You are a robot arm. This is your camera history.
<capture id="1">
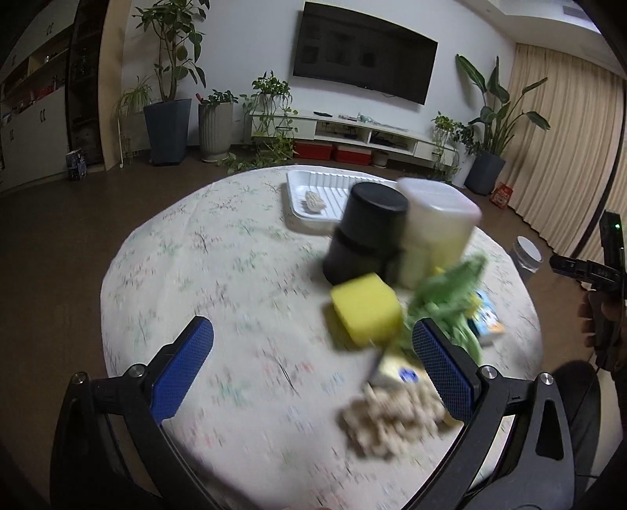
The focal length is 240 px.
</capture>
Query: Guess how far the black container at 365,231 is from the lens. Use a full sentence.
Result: The distance between the lens and the black container at 365,231 is 24.4 cm.
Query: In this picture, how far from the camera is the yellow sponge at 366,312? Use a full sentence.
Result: As far as I can tell, the yellow sponge at 366,312 is 21.8 cm from the camera.
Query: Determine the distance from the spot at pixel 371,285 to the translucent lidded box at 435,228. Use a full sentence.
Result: The straight-line distance between the spot at pixel 371,285 and the translucent lidded box at 435,228 is 9.9 cm.
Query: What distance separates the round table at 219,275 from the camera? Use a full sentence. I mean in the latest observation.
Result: The z-distance from the camera to the round table at 219,275 is 27.2 cm.
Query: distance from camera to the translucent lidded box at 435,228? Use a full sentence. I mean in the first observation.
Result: The camera is separated from the translucent lidded box at 435,228 by 24.7 cm.
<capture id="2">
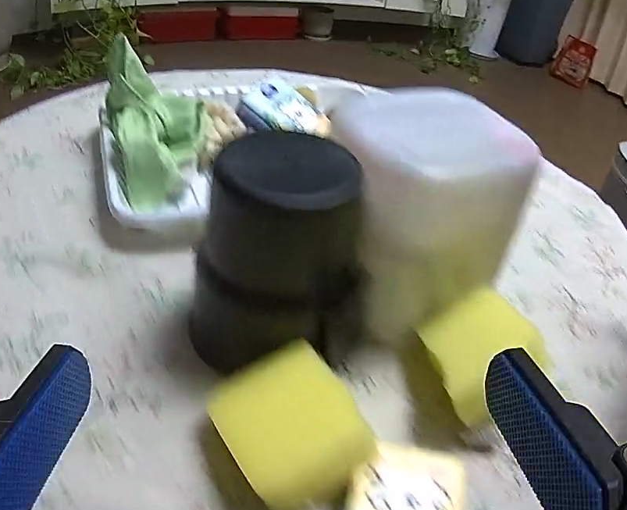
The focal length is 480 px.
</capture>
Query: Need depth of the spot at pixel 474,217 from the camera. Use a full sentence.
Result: Looking through the camera, the spot at pixel 474,217 is about 23.4 cm away.
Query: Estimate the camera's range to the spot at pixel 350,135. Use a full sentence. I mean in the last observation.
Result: The camera depth at the spot at pixel 350,135 is 23.2 cm.
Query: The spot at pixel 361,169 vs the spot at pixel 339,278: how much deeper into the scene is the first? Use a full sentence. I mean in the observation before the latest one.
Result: Subtracting the depth of the spot at pixel 339,278 from that of the spot at pixel 361,169 gives 176.1 cm.
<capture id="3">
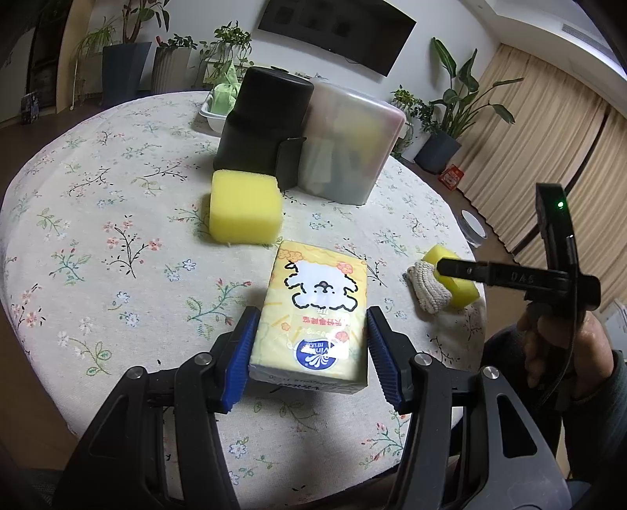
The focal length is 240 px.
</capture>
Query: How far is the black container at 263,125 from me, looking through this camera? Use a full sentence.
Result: The black container at 263,125 lies at roughly 19.5 cm from the camera.
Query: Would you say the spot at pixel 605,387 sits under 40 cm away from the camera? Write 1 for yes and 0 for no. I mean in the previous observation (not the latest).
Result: 1
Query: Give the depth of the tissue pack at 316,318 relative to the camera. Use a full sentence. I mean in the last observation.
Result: Seen from the camera, the tissue pack at 316,318 lies at a depth of 10.6 cm.
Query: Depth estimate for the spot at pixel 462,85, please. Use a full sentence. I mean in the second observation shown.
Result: Looking through the camera, the spot at pixel 462,85 is about 201.7 cm away.
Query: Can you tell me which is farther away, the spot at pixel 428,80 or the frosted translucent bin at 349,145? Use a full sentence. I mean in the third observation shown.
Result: Of the spot at pixel 428,80 and the frosted translucent bin at 349,145, the more remote from the camera is the spot at pixel 428,80.
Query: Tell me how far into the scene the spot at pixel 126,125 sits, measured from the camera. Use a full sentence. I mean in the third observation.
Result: From where the picture was taken, the spot at pixel 126,125 is about 23.6 cm away.
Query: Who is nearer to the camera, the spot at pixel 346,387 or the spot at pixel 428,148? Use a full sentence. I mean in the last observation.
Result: Looking at the spot at pixel 346,387 and the spot at pixel 428,148, what sits nearer the lens is the spot at pixel 346,387.
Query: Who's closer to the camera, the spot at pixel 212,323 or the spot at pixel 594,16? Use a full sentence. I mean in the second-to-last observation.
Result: Between the spot at pixel 594,16 and the spot at pixel 212,323, the nearer to the camera turns out to be the spot at pixel 212,323.
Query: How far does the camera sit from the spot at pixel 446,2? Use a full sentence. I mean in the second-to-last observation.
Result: The camera is separated from the spot at pixel 446,2 by 210.9 cm.
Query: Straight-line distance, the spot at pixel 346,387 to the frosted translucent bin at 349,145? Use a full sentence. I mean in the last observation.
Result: distance from the spot at pixel 346,387 to the frosted translucent bin at 349,145 is roughly 21.7 cm
